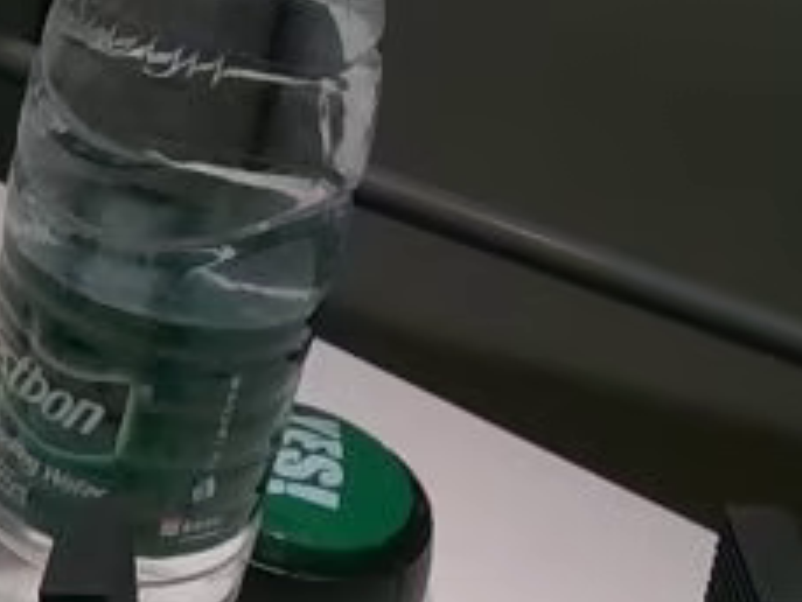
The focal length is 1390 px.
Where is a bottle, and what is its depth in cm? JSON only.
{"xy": [204, 78], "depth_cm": 22.1}
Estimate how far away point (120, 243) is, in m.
0.23
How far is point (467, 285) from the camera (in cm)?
97.9
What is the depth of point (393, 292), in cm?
99.8
